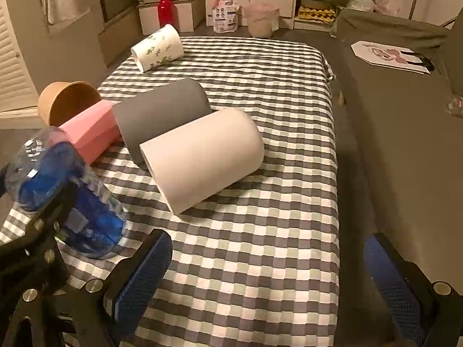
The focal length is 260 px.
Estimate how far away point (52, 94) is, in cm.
23.2
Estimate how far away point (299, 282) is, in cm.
19.3
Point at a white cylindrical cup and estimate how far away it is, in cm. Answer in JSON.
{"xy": [205, 155], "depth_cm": 20.6}
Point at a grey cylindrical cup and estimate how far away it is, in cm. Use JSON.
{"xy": [165, 107], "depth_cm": 24.5}
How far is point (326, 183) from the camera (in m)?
0.263
